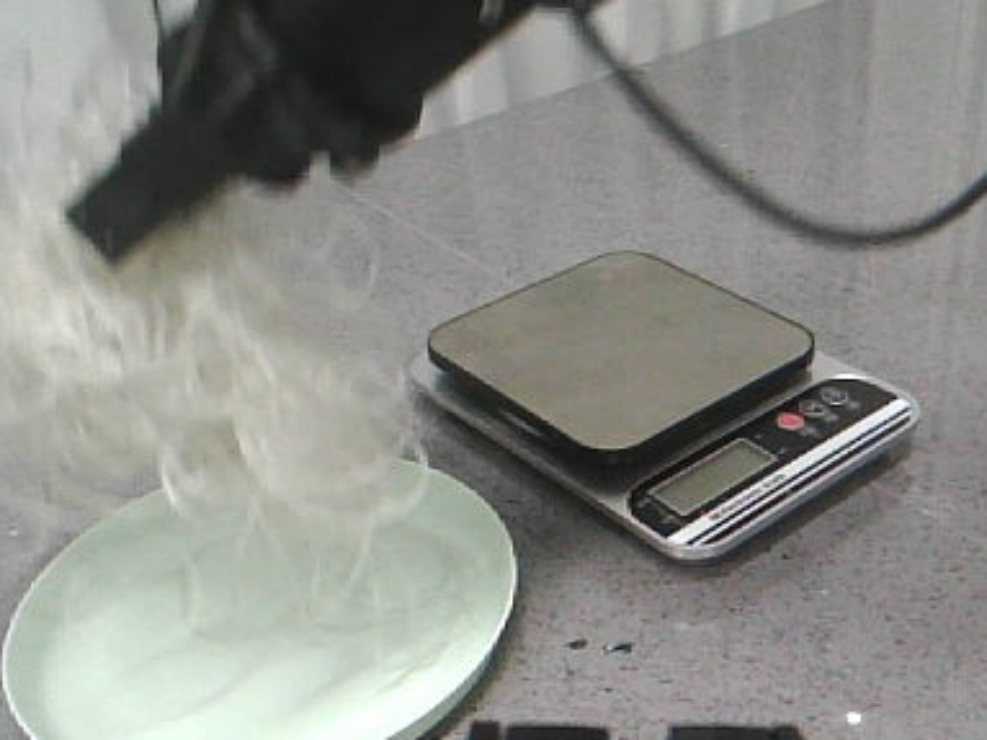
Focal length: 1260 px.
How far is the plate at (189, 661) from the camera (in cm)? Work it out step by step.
True size ≈ 17.5 cm
Edge pixels: (5, 672), (508, 609)
Size in the image = √((508 - 5)² + (672 - 609)²) = 507 px
Depth = focal length × true size / size in the image = 1260 × 17.5 / 507 = 43.5 cm
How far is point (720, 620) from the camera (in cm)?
47.3
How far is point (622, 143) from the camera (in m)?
0.86
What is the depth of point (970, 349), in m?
0.62
